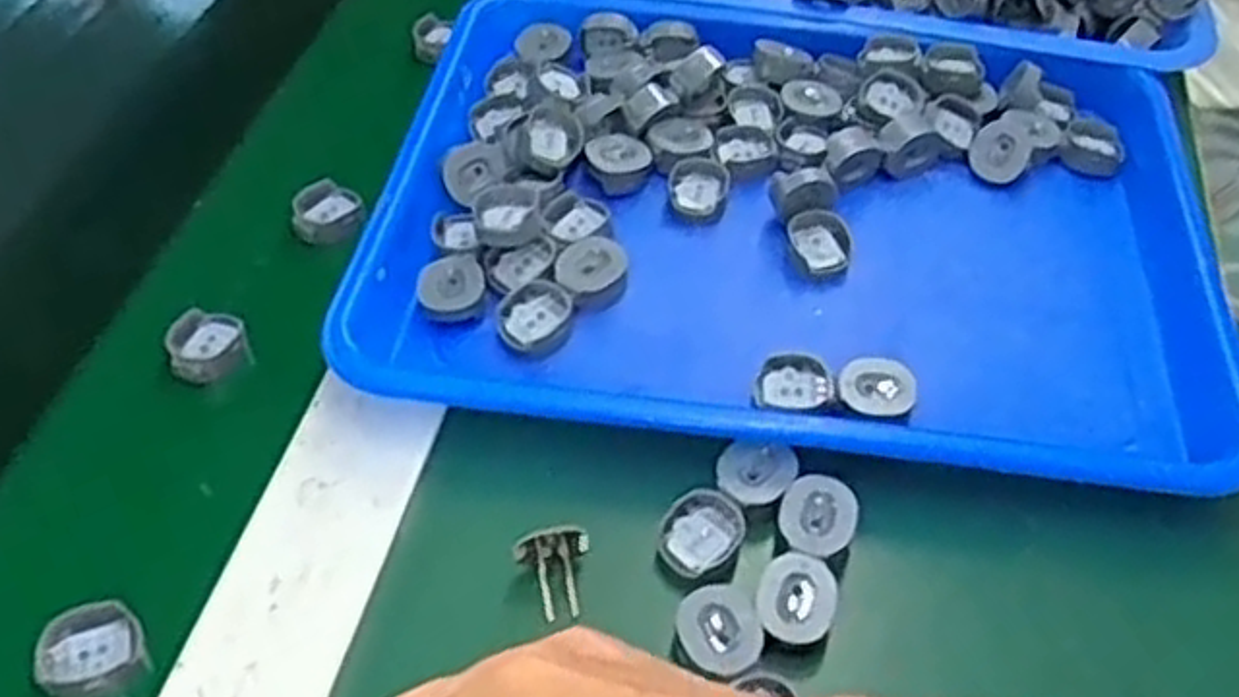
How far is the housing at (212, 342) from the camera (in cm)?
46.9
